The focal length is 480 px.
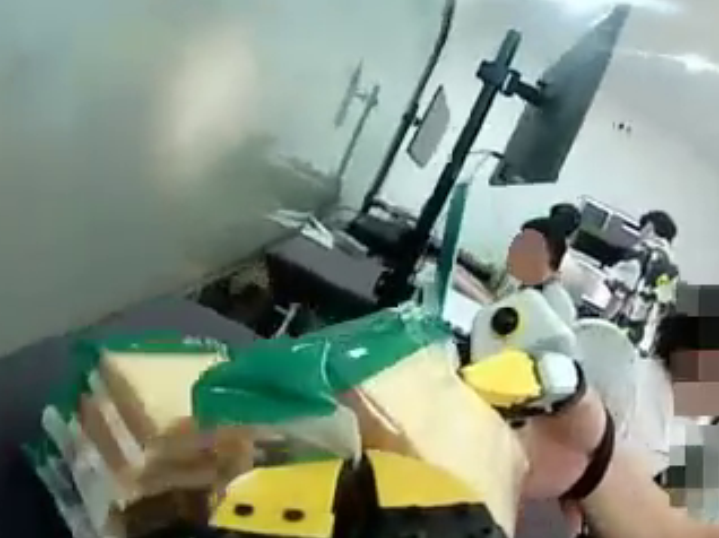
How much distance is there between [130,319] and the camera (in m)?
0.637

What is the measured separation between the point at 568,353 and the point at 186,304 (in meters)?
0.661

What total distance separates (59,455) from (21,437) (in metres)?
0.084

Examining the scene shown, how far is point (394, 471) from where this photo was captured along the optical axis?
99 millimetres

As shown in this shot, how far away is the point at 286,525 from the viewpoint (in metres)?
0.078

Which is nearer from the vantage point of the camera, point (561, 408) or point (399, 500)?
point (399, 500)

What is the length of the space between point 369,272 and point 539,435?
141.4 centimetres

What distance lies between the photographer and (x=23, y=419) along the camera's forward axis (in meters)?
0.352

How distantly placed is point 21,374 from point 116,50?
34.6 cm

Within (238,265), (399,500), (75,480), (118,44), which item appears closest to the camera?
(399,500)

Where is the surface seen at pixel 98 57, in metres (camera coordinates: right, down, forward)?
(-0.238, -0.194, 0.360)

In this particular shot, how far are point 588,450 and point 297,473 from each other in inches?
10.59

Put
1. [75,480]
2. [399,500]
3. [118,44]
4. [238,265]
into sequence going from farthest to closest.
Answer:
[238,265]
[118,44]
[75,480]
[399,500]

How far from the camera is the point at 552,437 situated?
0.954 feet

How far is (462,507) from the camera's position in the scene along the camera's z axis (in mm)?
83

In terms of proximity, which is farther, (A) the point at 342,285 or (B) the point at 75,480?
(A) the point at 342,285

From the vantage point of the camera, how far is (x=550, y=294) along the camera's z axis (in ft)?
1.122

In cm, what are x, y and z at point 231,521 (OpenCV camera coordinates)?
(-2.3, 4.7, 7.8)

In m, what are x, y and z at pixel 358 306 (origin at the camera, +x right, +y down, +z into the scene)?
(-0.003, 0.105, 1.351)

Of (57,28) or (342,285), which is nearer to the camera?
(57,28)

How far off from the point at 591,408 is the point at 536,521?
15.85 inches

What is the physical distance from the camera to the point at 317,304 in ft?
4.542

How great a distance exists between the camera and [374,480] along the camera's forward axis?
95 mm
